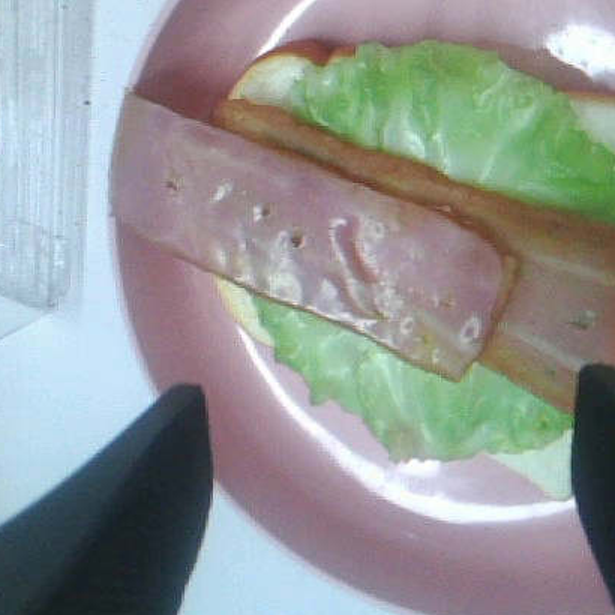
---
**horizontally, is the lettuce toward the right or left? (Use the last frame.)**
right

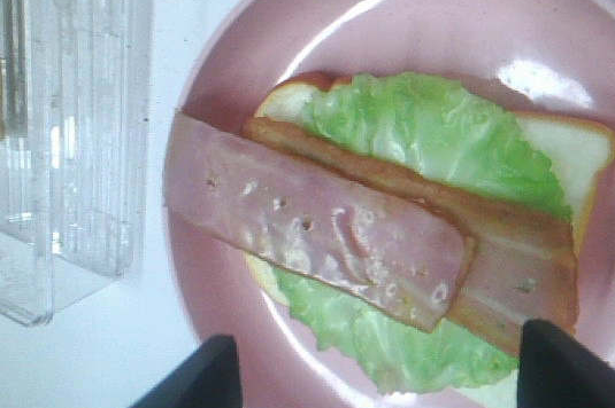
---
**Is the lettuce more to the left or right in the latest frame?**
right

